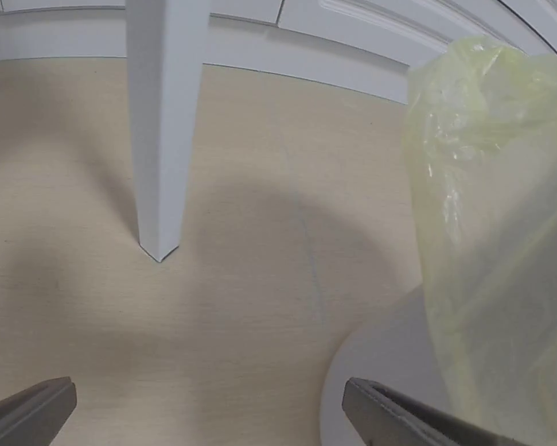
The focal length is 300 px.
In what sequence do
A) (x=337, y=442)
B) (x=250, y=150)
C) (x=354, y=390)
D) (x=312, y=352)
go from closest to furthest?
1. (x=354, y=390)
2. (x=337, y=442)
3. (x=312, y=352)
4. (x=250, y=150)

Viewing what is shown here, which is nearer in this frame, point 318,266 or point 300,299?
point 300,299

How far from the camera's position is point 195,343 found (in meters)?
0.21

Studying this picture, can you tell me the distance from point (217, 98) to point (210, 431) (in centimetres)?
38.7

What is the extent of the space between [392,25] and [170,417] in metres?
0.58

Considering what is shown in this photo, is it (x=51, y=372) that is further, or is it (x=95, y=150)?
(x=95, y=150)

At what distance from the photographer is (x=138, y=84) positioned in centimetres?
11.7

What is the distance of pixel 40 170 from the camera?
0.24 m

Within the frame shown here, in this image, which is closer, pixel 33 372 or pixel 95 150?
pixel 33 372

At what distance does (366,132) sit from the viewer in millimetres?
461

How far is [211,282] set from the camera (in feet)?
0.79

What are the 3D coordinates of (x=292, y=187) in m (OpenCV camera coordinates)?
(0.016, -0.039, 0.335)

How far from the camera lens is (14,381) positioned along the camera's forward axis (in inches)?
5.38

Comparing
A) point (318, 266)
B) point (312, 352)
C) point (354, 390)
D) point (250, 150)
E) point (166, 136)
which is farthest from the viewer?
point (250, 150)

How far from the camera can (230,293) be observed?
240 millimetres

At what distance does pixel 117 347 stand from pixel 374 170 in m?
0.37

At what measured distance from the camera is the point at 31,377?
0.14 m

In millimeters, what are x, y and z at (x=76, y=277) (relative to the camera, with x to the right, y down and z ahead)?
(-158, 43, 196)

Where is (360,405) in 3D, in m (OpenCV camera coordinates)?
(0.029, 0.058, 0.087)

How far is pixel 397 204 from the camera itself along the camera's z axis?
1.268ft

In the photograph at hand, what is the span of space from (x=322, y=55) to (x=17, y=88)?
1.549 feet

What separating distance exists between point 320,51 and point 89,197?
1.376ft

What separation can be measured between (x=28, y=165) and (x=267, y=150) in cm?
27.3
